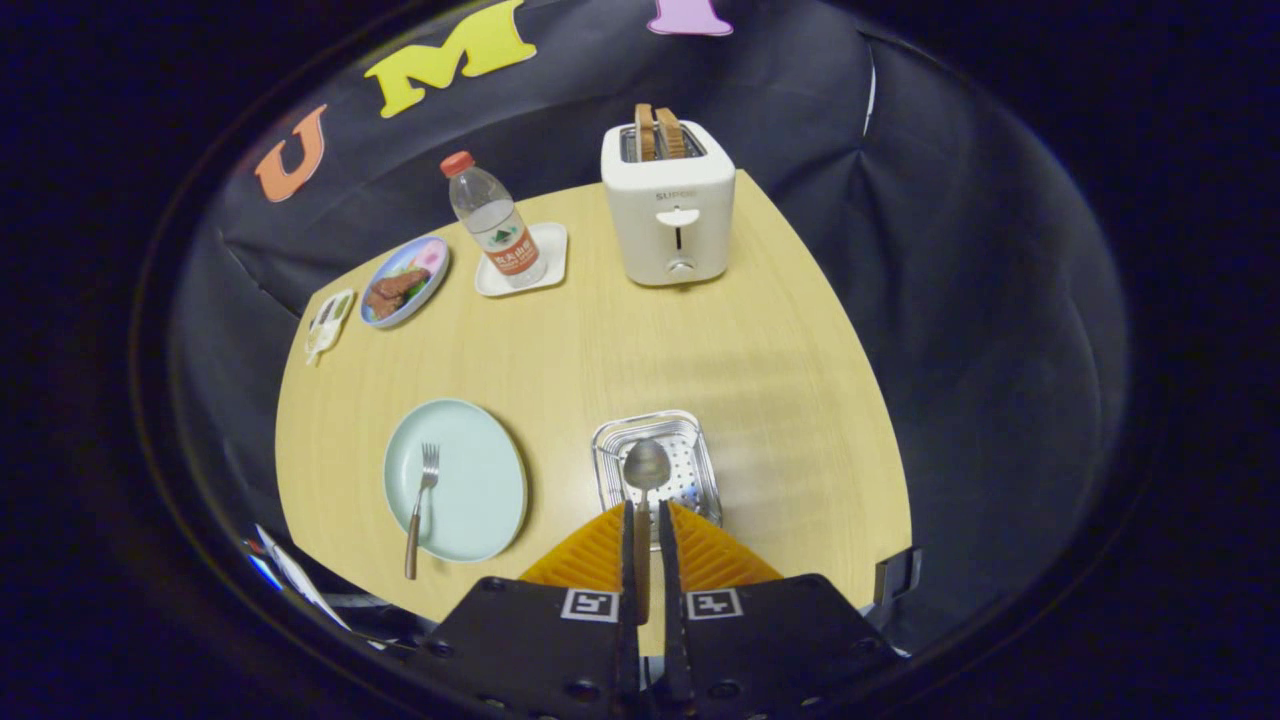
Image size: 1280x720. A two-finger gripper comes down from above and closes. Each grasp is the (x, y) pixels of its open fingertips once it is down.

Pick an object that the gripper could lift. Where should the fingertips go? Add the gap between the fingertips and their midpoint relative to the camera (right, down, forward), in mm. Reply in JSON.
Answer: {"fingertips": [[680, 455], [714, 432]], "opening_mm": 39, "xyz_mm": [44, 80, 279]}

